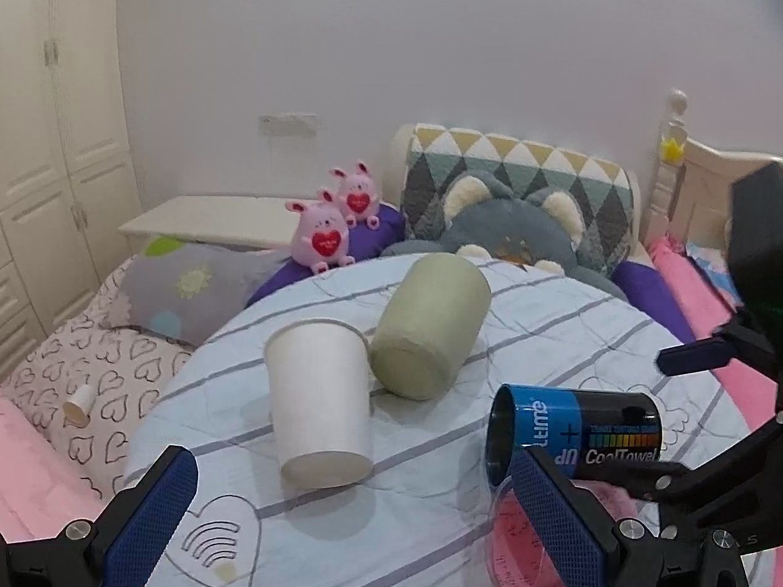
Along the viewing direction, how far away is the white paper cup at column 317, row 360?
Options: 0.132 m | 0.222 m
0.222 m
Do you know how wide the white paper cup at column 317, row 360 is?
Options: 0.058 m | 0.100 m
0.058 m
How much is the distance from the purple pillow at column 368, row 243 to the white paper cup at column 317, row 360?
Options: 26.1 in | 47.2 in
26.1 in
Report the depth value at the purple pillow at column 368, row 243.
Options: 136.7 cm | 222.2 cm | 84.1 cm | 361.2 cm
84.1 cm
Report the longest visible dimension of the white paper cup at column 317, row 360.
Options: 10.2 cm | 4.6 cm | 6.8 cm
10.2 cm
